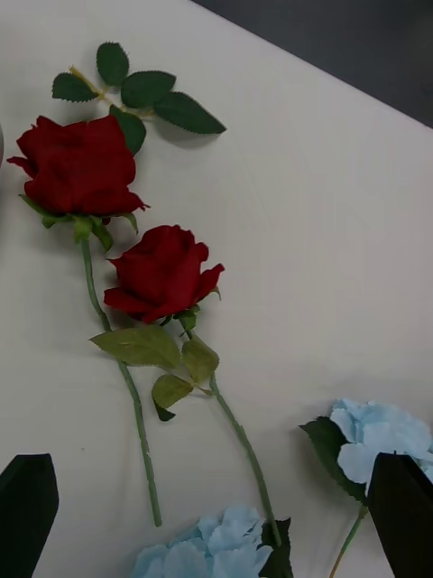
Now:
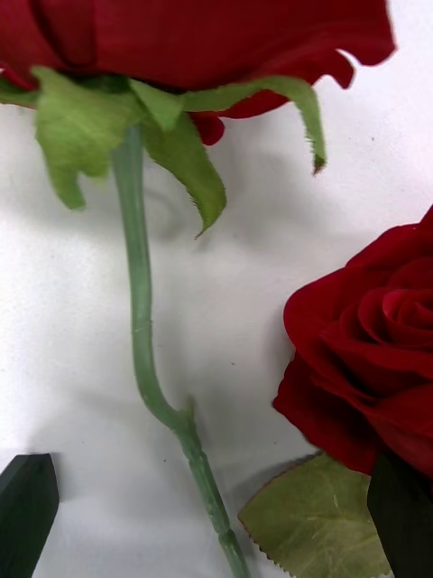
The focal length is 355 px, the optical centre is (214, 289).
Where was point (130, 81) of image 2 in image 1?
[87, 214]
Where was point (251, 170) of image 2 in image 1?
[120, 231]
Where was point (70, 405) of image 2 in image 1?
[56, 319]
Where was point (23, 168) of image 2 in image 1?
[35, 232]
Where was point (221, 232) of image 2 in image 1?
[111, 253]
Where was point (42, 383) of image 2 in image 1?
[44, 311]
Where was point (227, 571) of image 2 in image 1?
[122, 384]
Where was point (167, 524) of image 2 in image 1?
[97, 366]
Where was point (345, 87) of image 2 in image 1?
[144, 210]
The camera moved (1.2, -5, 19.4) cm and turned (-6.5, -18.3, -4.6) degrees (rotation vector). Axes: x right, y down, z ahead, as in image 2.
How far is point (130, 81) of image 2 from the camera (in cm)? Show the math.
Same point in image 1: (87, 214)
Lens distortion: small
Corrected for the turn = (87, 214) rotated by (6.5, 18.3, 4.6) degrees = (211, 171)
Shift in y = 171 - 81 = 90 px
Pixels from centre = 171 - 289 = -118 px
Depth = (focal length · move down - pixels from centre · move ahead) / shift = (355 · (-5) - (-118) · 19.4) / 90 = (-1775 - (-2289.2)) / 90 = 514.2 / 90 = 5.7 cm
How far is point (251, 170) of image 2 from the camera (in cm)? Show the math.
Same point in image 1: (120, 231)
Lens distortion: small
Corrected for the turn = (120, 231) rotated by (6.5, 18.3, 4.6) degrees = (241, 188)
Shift in y = 188 - 170 = 18 px
Pixels from centre = 188 - 289 = -101 px
Depth = (focal length · move down - pixels from centre · move ahead) / shift = (355 · (-5) - (-101) · 19.4) / 18 = (-1775 - (-1959.4)) / 18 = 184.4 / 18 = 10.2 cm
